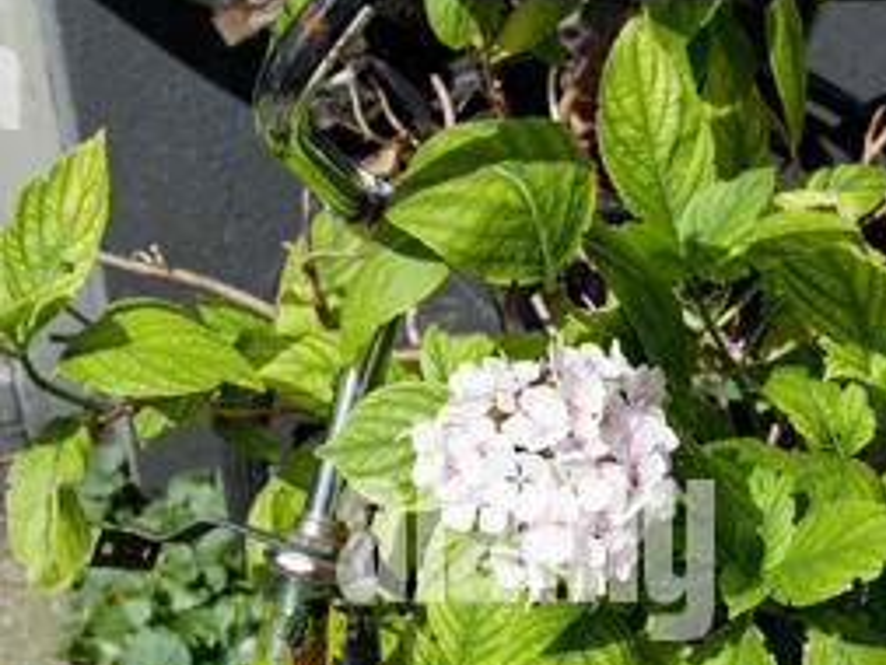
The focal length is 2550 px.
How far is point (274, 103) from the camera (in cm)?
103.9
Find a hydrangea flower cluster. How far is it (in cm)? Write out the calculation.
Position in the image: (551, 467)
Opposite edges: (439, 414), (667, 516)
Size in pixels = √((667 - 439)² + (516 - 414)²) = 250 px
Actual size ≈ 10.4 cm
Depth = focal length · actual size / size in pixels = 2550 · 10.4 / 250 = 106.1 cm
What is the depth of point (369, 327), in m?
1.142
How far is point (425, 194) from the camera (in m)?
1.088
